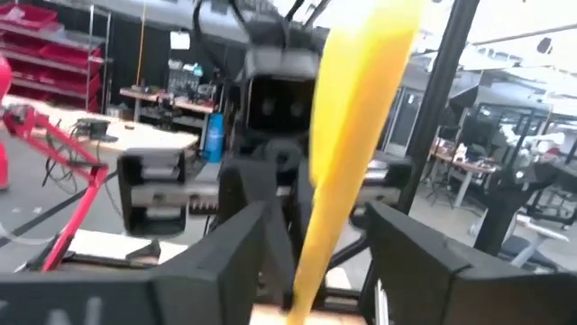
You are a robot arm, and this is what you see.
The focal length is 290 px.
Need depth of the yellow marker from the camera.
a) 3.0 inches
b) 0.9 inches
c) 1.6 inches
a

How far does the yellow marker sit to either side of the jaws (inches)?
Right by 0.1 inches

